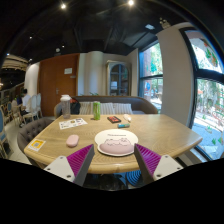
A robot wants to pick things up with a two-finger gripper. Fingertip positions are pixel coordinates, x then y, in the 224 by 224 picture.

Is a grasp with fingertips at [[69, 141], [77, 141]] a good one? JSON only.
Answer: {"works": false, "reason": "too_narrow"}

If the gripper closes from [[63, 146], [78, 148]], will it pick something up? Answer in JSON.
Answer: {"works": false, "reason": "slips"}

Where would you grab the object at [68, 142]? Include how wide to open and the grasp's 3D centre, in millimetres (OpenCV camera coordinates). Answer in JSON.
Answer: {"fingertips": [[65, 141], [81, 141]], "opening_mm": 86, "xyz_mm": [-198, 152, 393]}

